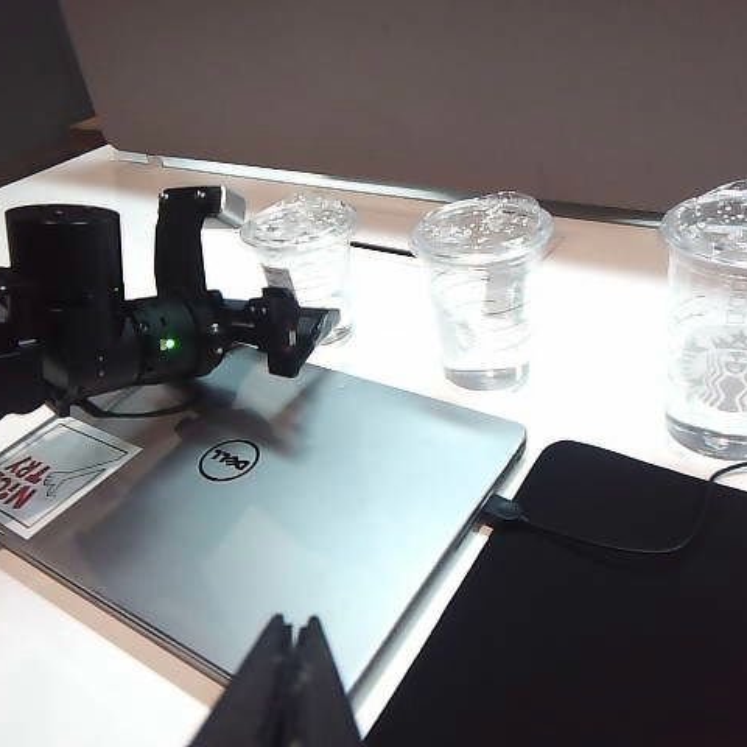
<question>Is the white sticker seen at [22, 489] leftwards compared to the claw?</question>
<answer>Yes.</answer>
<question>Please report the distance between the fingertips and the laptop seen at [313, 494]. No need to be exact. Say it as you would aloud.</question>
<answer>Three hundred thirty-five millimetres.</answer>
